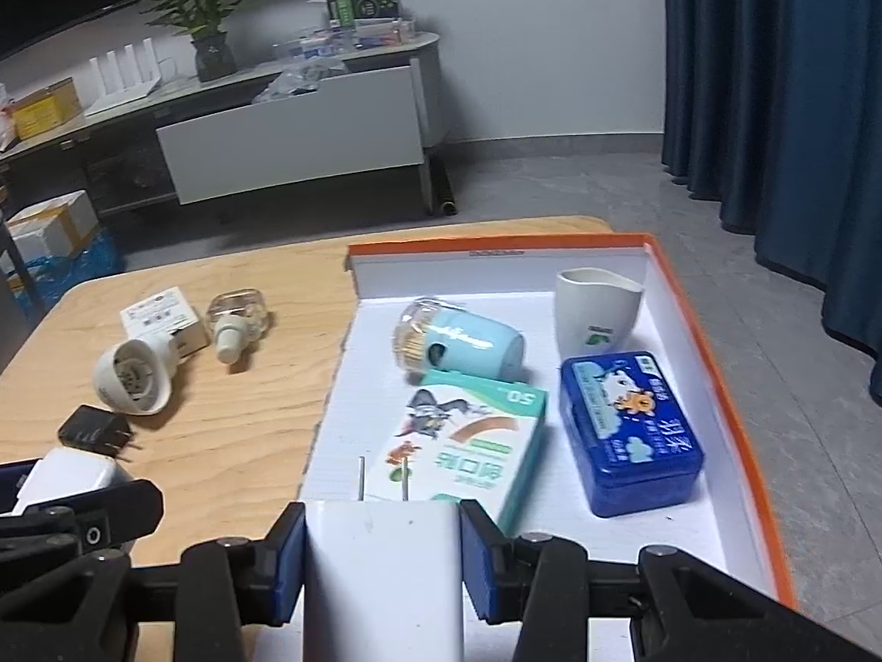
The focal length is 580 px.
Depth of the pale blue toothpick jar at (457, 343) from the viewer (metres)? 0.32
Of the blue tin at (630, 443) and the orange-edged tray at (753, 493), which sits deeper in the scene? blue tin
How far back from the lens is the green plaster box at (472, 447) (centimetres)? 27
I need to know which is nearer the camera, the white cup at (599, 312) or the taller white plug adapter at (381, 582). taller white plug adapter
